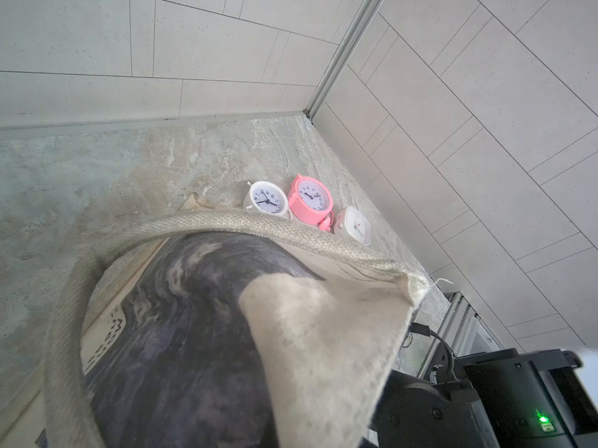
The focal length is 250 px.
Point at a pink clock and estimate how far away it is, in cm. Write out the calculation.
Pixel: (309, 196)
Endpoints: (289, 191), (332, 210)
Size in pixels = sqrt((332 - 289)^2 + (210 - 191)^2) = 47 px
True size: about 10.7 cm
Distance from the camera = focal length * true size / size in pixels = 250 * 10.7 / 47 = 56.9 cm
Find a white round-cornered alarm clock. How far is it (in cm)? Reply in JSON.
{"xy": [351, 227], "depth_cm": 59.0}
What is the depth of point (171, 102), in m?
0.522
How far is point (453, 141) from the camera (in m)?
0.630
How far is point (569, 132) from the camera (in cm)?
50.5
